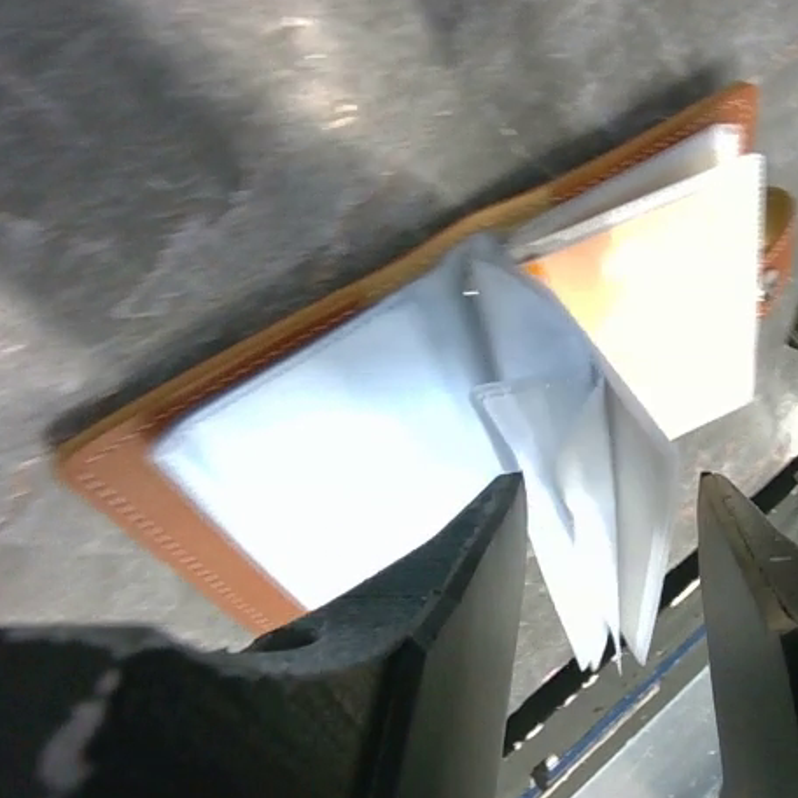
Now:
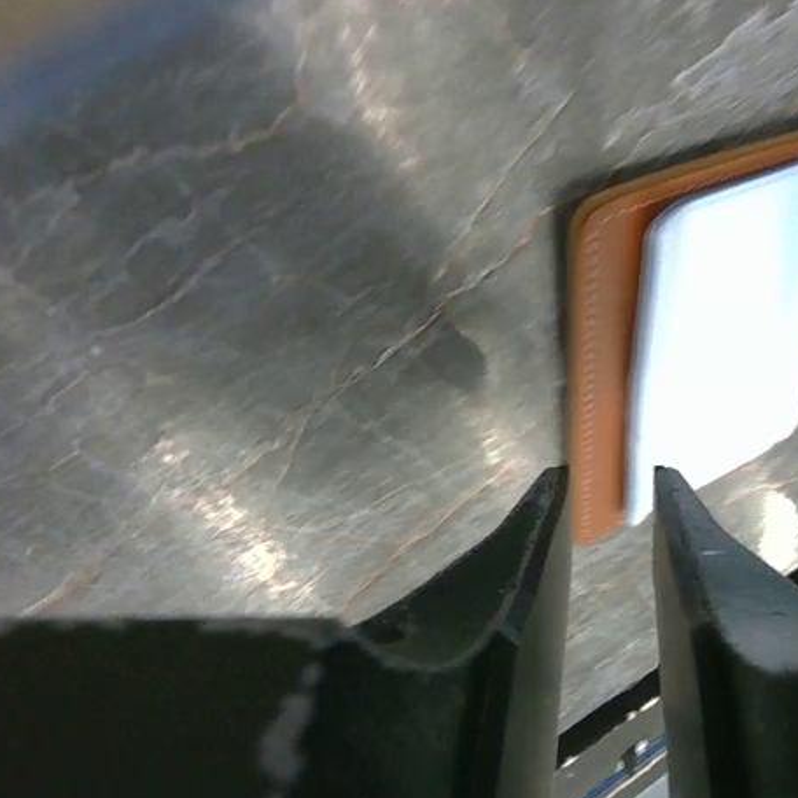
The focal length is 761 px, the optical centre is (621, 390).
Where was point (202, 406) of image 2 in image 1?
out of view
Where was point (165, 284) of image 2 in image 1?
out of view
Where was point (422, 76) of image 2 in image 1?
out of view
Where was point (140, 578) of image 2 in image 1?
out of view
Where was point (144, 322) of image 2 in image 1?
out of view
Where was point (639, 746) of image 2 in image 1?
[542, 762]
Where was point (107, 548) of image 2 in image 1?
out of view
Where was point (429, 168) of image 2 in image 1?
out of view
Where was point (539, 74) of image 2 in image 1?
out of view
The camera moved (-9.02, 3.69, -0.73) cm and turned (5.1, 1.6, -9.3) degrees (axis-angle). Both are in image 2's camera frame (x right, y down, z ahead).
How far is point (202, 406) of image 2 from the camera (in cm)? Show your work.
Match in image 1: out of view, so can't triangulate
Depth ≈ 11.3 cm
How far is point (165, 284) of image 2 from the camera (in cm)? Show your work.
Match in image 1: out of view, so can't triangulate
Depth ≈ 9.9 cm
